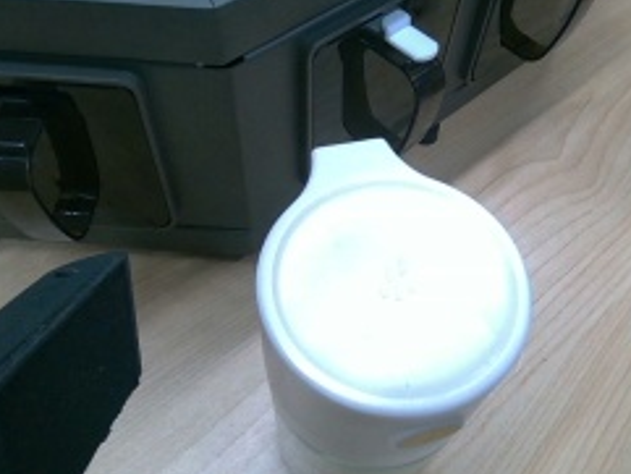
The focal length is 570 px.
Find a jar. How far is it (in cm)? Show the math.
Pixel: (388, 328)
Edge pixels: (259, 258), (478, 402)
Size in the image = √((478 - 259)² + (402 - 258)²) = 262 px
Real size ≈ 7.3 cm
Distance from the camera = focal length × real size / size in the image = 570 × 7.3 / 262 = 15.9 cm
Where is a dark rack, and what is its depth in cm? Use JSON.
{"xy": [168, 69], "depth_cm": 20.4}
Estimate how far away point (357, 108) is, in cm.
27.0
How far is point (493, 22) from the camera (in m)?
0.321
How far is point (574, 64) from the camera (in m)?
0.448
